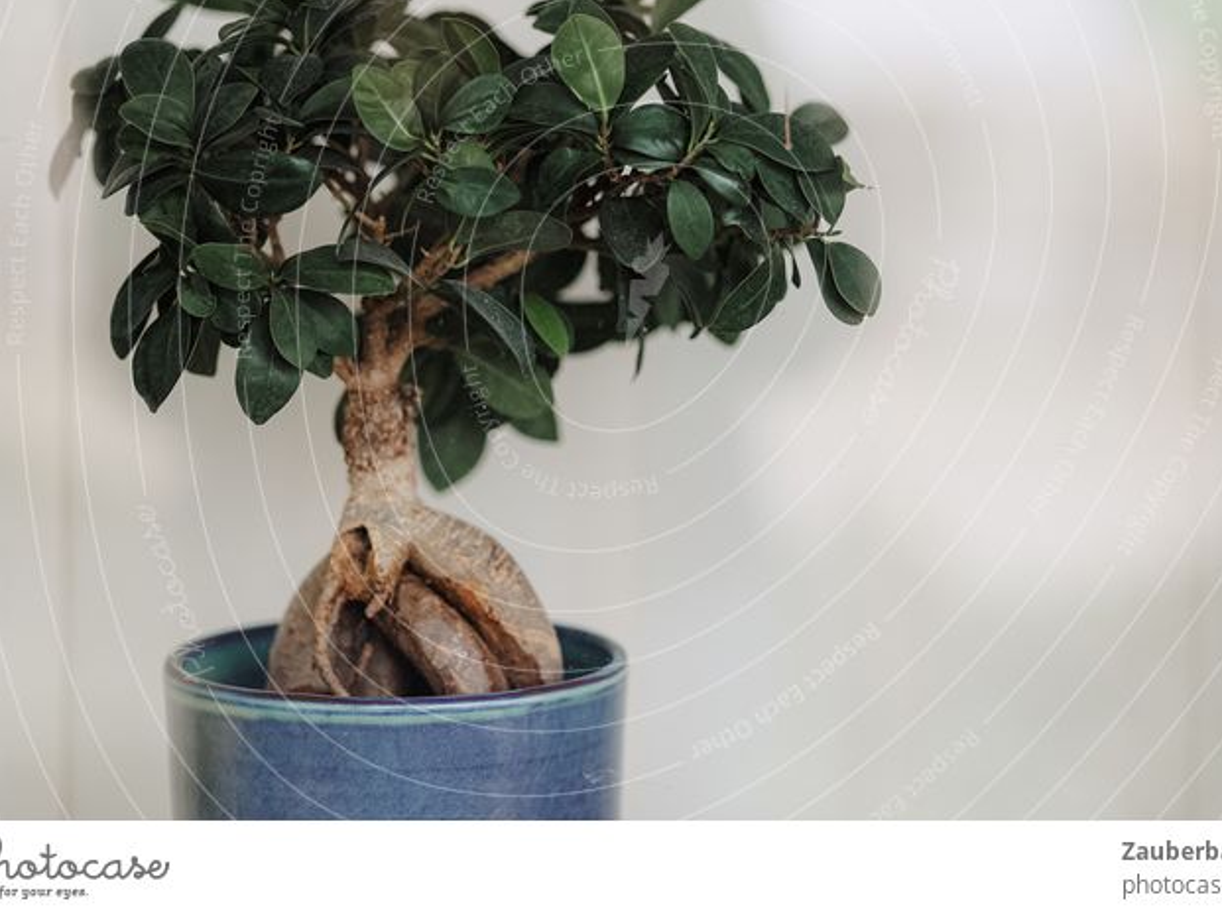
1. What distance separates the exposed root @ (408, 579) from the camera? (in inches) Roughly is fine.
31 in, roughly.
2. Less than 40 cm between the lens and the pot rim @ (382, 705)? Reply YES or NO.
NO.
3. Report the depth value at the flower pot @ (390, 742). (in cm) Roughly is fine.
Around 76 cm.
